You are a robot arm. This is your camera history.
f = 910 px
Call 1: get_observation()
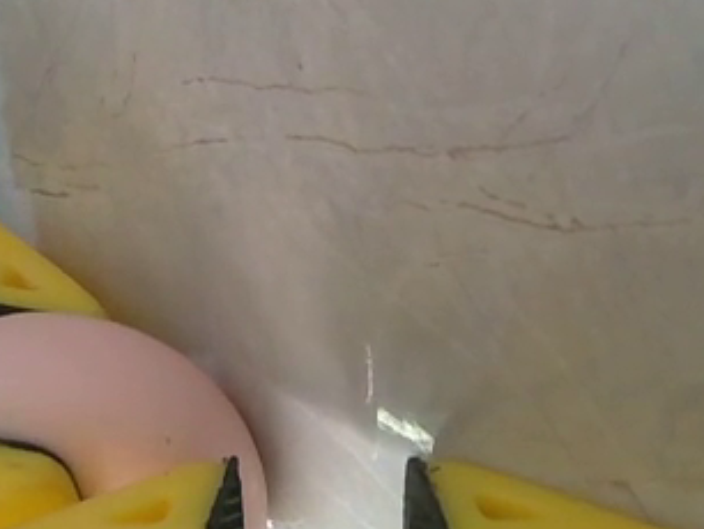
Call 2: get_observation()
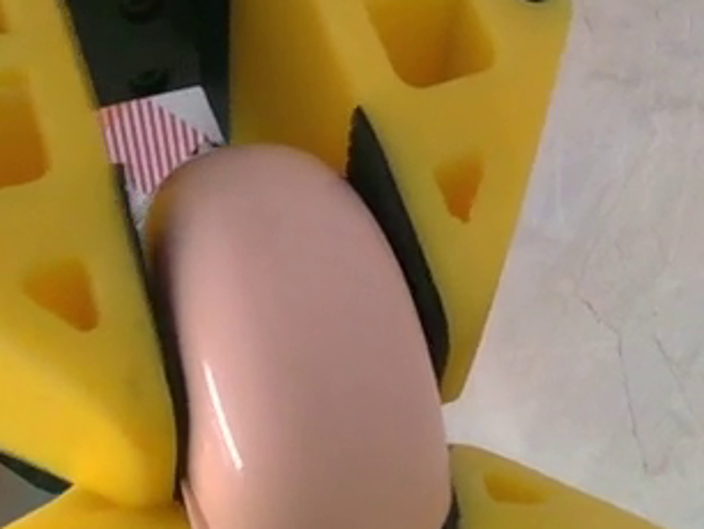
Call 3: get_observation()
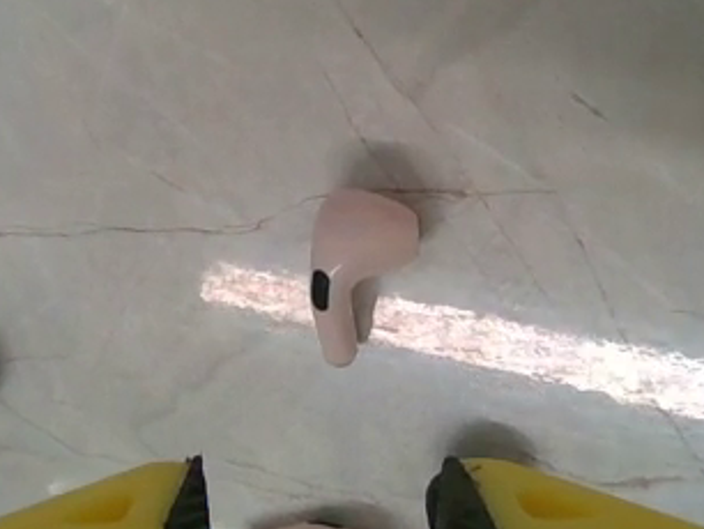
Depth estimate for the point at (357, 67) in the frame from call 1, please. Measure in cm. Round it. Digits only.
8
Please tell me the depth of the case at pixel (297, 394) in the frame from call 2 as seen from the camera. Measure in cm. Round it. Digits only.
7
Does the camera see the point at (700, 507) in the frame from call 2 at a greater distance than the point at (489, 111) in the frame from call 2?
Yes
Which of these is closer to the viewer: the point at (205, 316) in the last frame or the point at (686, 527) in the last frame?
point at (686, 527) in the last frame
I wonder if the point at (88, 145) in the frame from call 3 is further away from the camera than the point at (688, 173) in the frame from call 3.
Yes
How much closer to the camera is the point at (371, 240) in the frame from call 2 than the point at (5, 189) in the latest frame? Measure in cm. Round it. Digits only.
10
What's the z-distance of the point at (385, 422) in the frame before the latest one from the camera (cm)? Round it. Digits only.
7
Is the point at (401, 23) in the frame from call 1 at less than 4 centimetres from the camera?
No
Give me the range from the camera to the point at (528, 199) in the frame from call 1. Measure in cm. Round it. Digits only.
7
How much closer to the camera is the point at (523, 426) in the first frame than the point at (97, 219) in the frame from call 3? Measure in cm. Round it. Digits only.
8
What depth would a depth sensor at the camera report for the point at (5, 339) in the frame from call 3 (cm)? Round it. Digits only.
19
